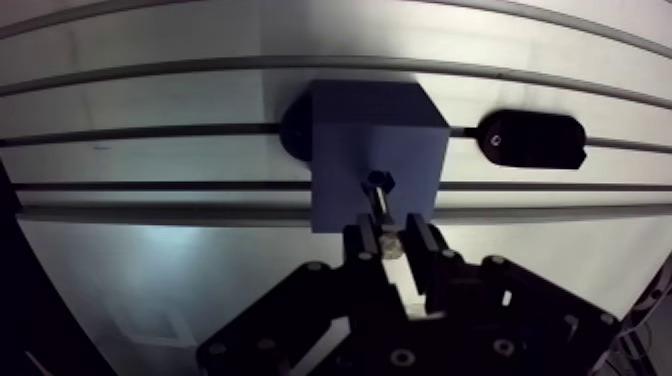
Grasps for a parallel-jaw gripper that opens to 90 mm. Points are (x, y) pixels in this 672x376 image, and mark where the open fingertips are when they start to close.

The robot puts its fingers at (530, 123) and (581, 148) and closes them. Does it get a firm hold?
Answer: No

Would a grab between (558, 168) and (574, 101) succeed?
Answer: Yes

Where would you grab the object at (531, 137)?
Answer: [[521, 178], [551, 92]]

